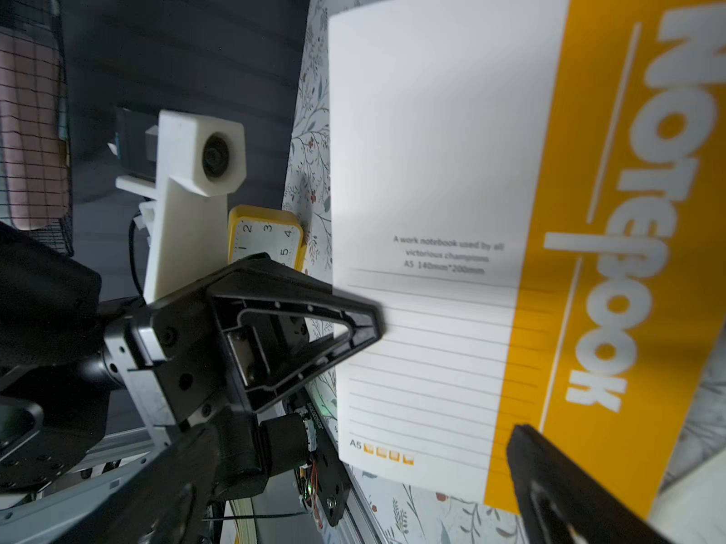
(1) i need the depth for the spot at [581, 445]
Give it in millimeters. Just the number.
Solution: 117
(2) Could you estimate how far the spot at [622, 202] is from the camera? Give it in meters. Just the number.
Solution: 0.091
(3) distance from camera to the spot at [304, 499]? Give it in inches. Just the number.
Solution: 16.0
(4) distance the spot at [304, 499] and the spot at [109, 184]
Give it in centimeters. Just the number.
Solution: 50.3
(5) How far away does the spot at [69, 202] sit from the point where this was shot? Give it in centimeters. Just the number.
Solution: 33.8
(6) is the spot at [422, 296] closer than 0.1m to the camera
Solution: No
